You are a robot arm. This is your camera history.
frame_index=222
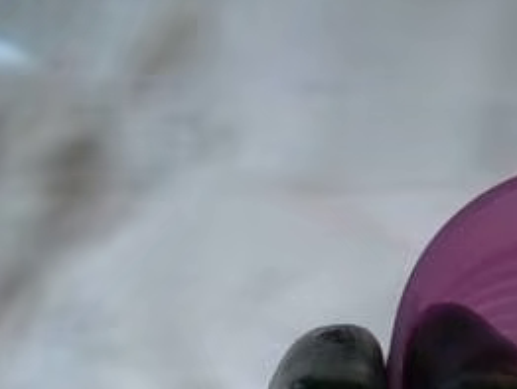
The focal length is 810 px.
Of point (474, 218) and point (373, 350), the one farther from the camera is point (474, 218).
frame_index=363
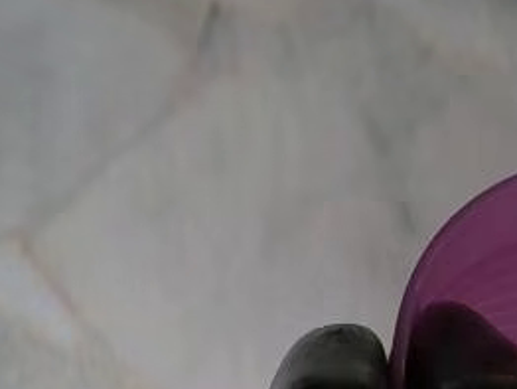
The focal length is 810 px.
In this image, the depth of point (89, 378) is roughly 72.8 cm.
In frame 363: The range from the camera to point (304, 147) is 75.8 cm.
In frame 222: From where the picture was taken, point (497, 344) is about 7.8 cm away.
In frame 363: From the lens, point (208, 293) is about 73.0 cm away.
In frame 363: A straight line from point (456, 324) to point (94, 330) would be 68.6 cm long.
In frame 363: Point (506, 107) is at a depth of 73.6 cm.
